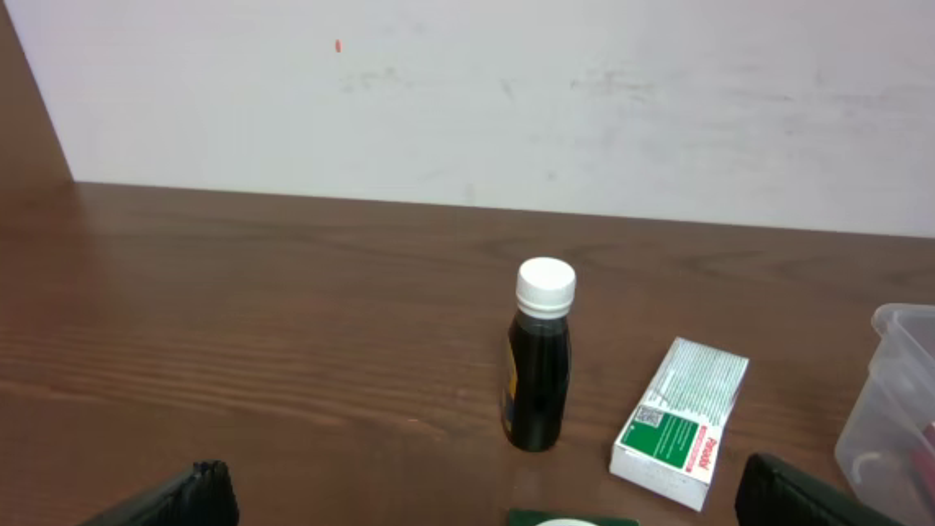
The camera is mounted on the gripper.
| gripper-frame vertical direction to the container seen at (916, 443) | Down |
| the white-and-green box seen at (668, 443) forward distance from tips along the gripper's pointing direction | 152 mm |
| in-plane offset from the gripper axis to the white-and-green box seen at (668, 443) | 106 mm to the right, then 125 mm down |
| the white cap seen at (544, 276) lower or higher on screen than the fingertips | Higher |
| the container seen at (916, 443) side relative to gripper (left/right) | Right |
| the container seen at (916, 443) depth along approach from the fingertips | 122 mm |
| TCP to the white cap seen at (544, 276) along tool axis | 174 mm |
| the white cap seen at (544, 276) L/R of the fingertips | Right |
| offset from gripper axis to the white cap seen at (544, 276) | 36 mm to the right, then 36 mm down |
